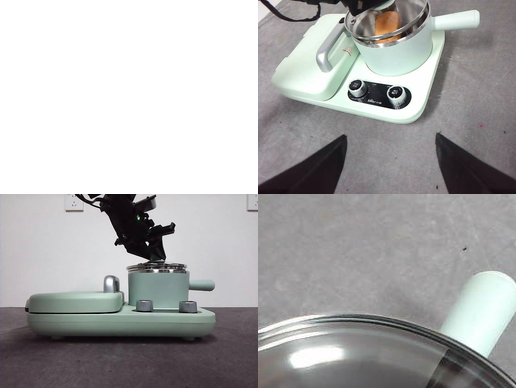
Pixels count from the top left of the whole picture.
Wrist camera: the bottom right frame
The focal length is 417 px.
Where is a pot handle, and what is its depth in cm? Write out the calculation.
Pixel: (482, 310)
Endpoints: (460, 295), (508, 323)
Apparent size = sqrt((508 - 460)**2 + (323 - 295)**2) = 56 px
Real size ~ 3.2 cm
Distance = focal length * real size / apparent size = 417 * 3.2 / 56 = 23.8 cm
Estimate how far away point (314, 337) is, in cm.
18.0
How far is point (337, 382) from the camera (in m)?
0.18
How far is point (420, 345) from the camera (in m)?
0.18
